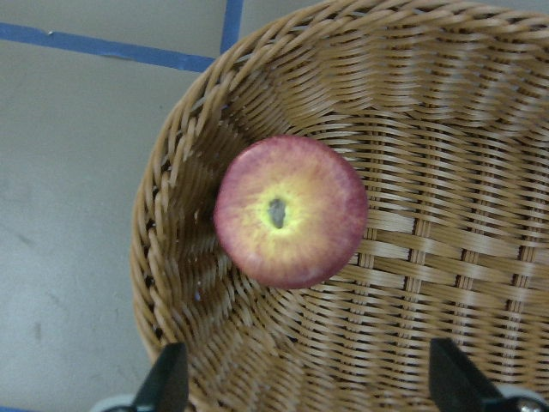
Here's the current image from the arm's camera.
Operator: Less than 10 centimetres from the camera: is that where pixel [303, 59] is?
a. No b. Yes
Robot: a. No
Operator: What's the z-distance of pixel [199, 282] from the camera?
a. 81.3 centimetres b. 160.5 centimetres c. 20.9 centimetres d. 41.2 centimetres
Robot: c. 20.9 centimetres
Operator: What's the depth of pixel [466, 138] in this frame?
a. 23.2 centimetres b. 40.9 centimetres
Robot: a. 23.2 centimetres
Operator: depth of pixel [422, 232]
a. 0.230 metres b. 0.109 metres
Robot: a. 0.230 metres
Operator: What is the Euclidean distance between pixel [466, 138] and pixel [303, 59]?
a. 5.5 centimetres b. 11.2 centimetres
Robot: b. 11.2 centimetres
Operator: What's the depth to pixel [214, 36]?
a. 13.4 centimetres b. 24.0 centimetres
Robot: b. 24.0 centimetres
